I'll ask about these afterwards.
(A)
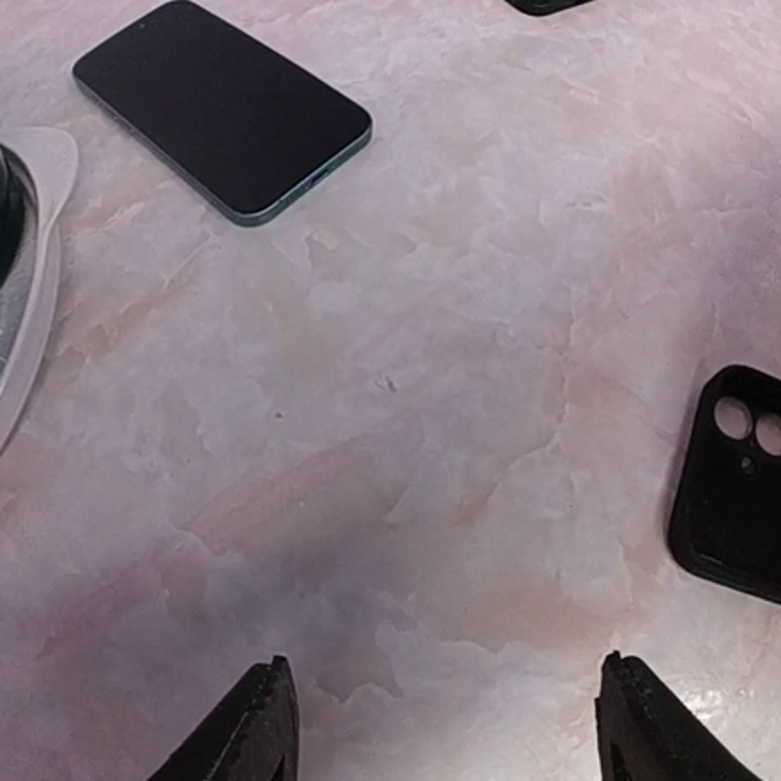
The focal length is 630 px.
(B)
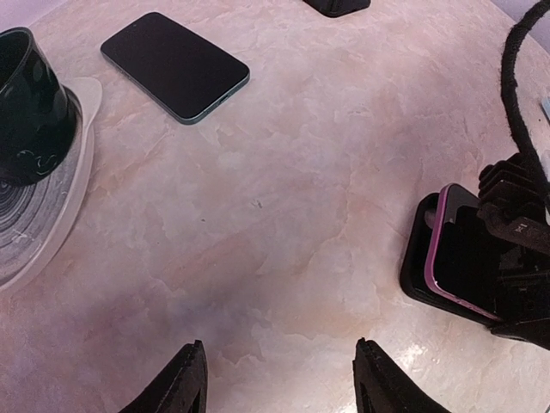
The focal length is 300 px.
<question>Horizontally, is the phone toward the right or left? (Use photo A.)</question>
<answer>left</answer>
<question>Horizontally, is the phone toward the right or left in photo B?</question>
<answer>left</answer>
